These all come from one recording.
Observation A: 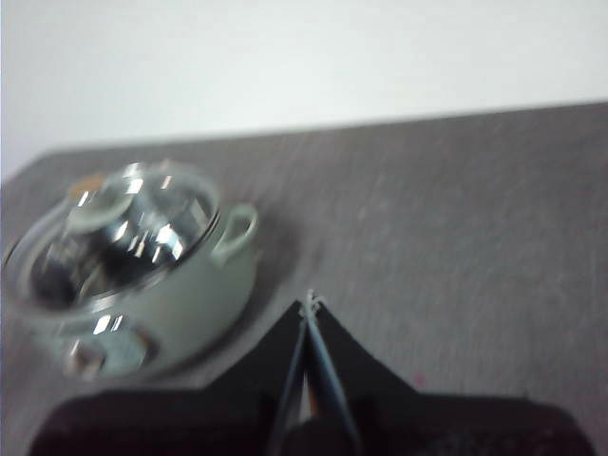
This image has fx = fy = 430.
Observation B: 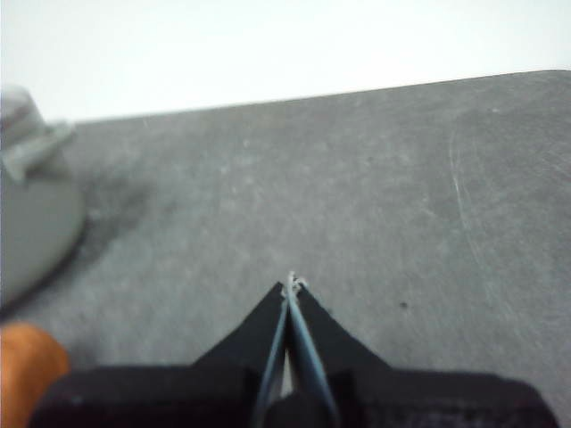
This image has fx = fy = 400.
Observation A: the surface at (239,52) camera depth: 76.3 centimetres
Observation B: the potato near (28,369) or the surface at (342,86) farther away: The surface at (342,86)
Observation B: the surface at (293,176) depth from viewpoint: 47.5 centimetres
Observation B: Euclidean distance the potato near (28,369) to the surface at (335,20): 62.5 centimetres
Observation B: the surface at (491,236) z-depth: 33.7 centimetres
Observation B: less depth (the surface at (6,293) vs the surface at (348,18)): The surface at (6,293)
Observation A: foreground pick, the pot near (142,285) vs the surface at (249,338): The pot near (142,285)
